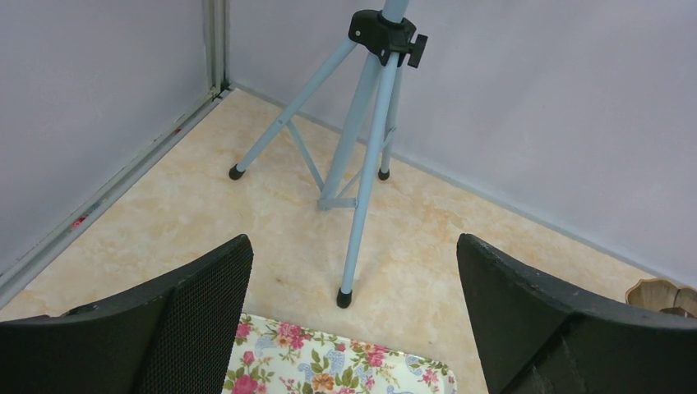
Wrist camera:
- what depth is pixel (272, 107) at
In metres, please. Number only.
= 0.658
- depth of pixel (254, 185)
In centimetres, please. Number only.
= 54.1
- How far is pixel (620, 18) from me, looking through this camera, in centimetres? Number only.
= 44.7
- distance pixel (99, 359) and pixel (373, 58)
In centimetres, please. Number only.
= 31.4
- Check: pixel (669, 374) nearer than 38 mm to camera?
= No
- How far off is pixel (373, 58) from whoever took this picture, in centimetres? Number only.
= 32.6
